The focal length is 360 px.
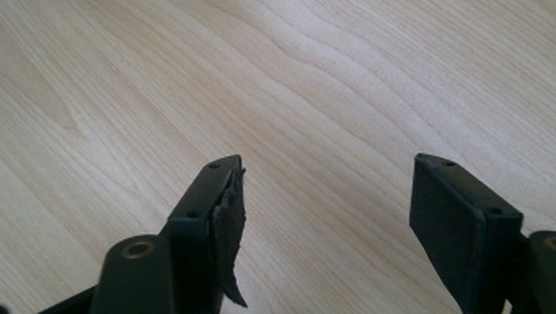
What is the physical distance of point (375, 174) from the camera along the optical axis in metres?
0.174

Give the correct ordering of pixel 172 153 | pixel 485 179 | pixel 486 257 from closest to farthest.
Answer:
pixel 486 257
pixel 485 179
pixel 172 153

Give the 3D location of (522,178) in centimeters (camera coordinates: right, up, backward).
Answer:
(11.9, -1.0, -16.4)

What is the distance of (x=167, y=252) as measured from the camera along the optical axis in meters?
0.067

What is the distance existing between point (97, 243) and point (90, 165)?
0.041 metres

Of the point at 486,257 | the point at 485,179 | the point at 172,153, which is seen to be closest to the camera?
the point at 486,257

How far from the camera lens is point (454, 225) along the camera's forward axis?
0.253 ft

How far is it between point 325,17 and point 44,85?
0.160m

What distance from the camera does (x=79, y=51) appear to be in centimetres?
20.5

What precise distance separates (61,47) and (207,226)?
7.45 inches

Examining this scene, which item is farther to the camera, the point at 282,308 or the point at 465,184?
the point at 282,308

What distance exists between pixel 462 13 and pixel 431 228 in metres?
0.144

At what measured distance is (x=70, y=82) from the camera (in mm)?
203

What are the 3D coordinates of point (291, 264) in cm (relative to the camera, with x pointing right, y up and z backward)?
(0.7, -5.2, -17.2)

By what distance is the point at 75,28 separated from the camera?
208mm

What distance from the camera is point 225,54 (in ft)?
0.635

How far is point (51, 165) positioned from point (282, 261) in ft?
0.439

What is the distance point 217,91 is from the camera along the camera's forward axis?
191 millimetres

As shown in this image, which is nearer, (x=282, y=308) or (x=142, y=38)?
(x=282, y=308)

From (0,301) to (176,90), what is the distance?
0.139 meters

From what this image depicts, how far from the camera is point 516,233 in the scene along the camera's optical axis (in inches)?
2.62

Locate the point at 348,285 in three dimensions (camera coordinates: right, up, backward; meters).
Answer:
(0.034, -0.061, -0.167)

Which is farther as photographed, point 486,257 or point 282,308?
point 282,308
